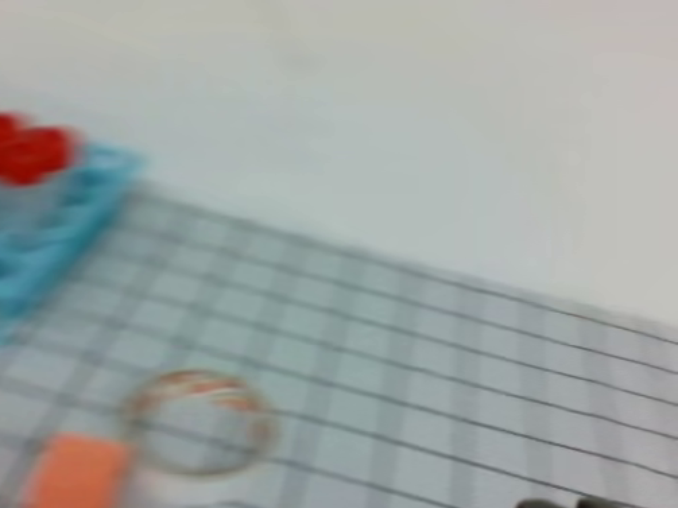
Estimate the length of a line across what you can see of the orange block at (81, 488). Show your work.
True size ≈ 4.0 cm
Edges: (33, 476), (116, 497)
Size in the image = √((116 − 33)² + (497 − 476)²) = 86 px
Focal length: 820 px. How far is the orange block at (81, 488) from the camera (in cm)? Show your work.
Depth = focal length × true size ÷ size in the image = 820 × 4.0 ÷ 86 = 38.1 cm
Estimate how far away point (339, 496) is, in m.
0.465
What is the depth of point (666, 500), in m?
0.517
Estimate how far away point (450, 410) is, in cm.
54.7
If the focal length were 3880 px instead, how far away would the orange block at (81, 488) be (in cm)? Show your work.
Depth = focal length × true size ÷ size in the image = 3880 × 4.0 ÷ 86 = 180.5 cm
